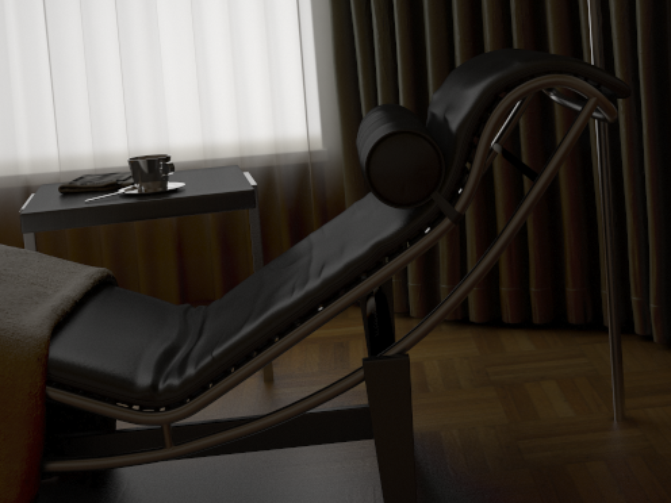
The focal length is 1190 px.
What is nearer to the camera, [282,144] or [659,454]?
[659,454]

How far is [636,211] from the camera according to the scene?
2991 mm

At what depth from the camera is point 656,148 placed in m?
2.88

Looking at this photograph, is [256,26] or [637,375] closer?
[637,375]

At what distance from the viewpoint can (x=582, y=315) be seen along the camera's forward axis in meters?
3.21

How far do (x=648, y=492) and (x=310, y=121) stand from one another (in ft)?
6.08

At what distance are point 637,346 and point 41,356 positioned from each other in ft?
5.33

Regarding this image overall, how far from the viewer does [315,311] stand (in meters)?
1.96

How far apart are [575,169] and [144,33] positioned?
1.40m

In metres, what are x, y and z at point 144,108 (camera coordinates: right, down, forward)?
(-0.58, -0.44, 3.70)

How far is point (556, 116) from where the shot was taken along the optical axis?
3.11 metres

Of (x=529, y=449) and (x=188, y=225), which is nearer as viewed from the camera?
(x=529, y=449)

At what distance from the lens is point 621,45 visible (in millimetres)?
2909

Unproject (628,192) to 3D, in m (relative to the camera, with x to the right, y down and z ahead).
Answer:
(0.74, -0.15, 2.99)

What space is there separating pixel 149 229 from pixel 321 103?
0.65 meters

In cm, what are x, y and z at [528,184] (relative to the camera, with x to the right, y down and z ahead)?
(52, -18, 318)

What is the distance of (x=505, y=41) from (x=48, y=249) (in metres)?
1.57

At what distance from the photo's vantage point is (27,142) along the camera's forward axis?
3748mm

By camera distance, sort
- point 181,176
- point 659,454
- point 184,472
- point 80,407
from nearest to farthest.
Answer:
point 80,407 → point 659,454 → point 184,472 → point 181,176

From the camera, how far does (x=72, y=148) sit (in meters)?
3.72

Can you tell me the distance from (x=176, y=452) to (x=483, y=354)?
1.28 metres

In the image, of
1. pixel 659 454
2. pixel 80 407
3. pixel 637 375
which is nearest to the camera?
pixel 80 407

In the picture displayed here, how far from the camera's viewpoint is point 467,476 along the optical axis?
2327 millimetres
